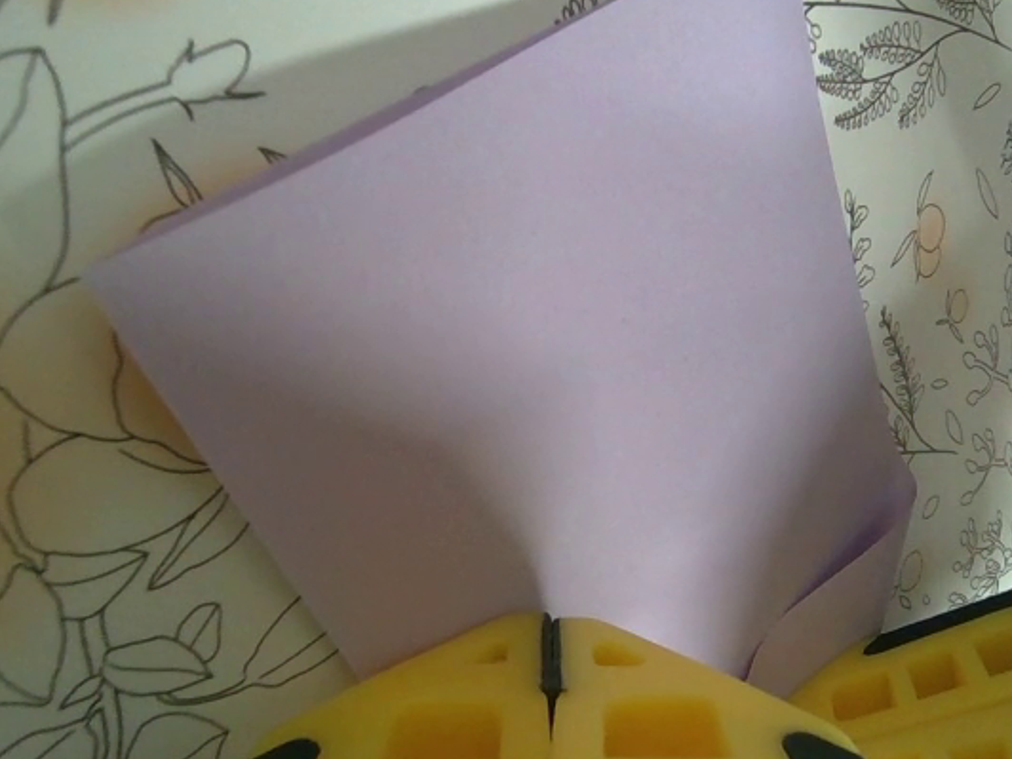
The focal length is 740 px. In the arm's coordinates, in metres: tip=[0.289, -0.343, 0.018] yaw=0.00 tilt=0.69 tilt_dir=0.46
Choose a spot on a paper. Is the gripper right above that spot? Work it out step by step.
Paper: at (522, 354)
Where the gripper would land: (539, 647)
Offset right in the image ~ -0.003 m
Offset up in the image ~ 0.039 m
Image right, in the arm's axes = (cos(yaw), sin(yaw)) = (cos(0.00), sin(0.00)) = (1.000, 0.000)
Image up, in the arm's axes = (-sin(yaw), cos(yaw)) = (0.000, 1.000)
Move = offset right * image right + offset up * image up = -0.003 * (1.000, 0.000) + 0.039 * (0.000, 1.000) = (-0.003, 0.039) m
Goal = tip + move = (0.289, -0.343) + (-0.003, 0.039) = (0.286, -0.304) m
Length of the move = sqrt((-0.003)**2 + 0.039**2) = 0.039 m
Lined up (within 0.02 m)? 0.039 >= 0.02, so no
